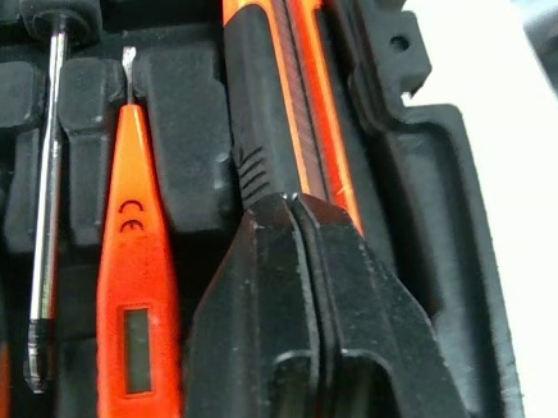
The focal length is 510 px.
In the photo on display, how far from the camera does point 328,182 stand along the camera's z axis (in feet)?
0.38

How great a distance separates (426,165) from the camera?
116 mm

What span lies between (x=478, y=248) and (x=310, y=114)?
0.156 feet

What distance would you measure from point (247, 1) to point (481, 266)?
8.3 centimetres

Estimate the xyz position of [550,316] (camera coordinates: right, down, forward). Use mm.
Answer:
(65, 26, 126)

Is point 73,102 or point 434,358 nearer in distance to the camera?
point 434,358

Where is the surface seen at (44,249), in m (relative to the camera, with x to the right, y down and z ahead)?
(-0.052, 0.009, 0.109)

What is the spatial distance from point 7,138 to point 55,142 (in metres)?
0.01

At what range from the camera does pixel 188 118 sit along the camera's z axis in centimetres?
11.9

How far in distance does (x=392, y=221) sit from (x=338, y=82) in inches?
1.52

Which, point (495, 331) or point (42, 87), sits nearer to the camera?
point (495, 331)

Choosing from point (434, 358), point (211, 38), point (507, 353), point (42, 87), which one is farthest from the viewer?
point (211, 38)

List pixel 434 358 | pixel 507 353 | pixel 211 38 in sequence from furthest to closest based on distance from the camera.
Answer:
pixel 211 38 → pixel 507 353 → pixel 434 358

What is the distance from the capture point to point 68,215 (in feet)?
0.38

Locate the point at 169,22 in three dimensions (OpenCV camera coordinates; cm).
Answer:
(-3.2, -5.5, 14.5)

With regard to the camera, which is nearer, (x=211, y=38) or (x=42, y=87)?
(x=42, y=87)

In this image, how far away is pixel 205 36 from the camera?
0.14 metres

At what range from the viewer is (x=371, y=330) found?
63 millimetres

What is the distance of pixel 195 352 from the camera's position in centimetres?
6.3

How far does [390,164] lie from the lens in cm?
12.1

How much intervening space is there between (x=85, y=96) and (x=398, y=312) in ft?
0.30

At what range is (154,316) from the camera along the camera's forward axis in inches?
4.06

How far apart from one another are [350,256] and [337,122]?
5.6cm
